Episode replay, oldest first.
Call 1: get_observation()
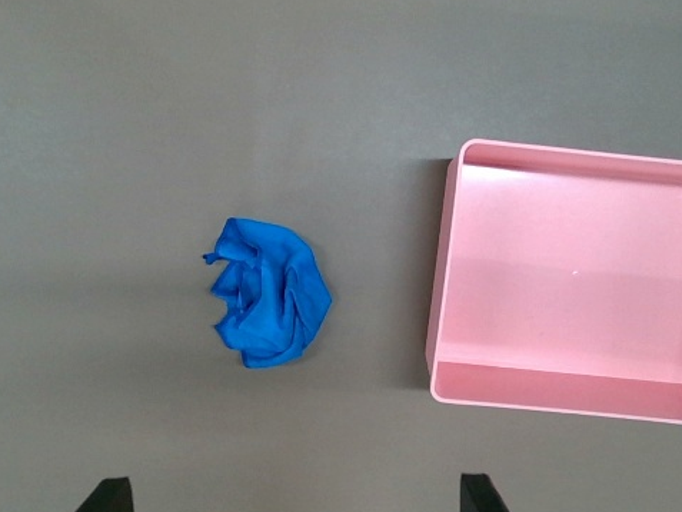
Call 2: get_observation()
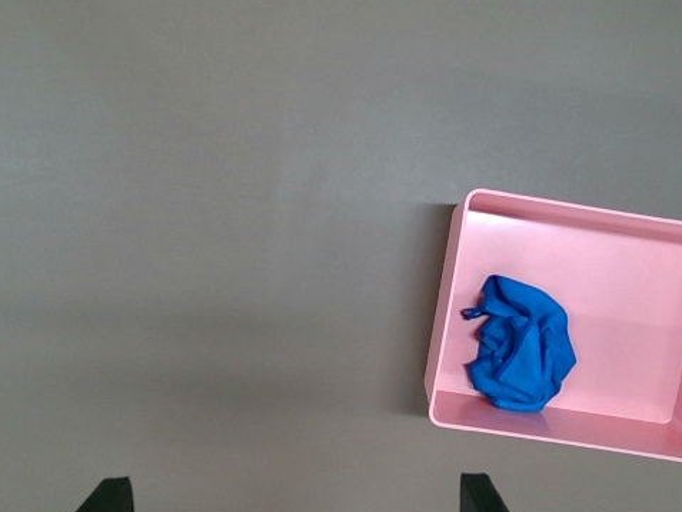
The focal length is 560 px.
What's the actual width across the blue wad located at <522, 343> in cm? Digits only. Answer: 13.4
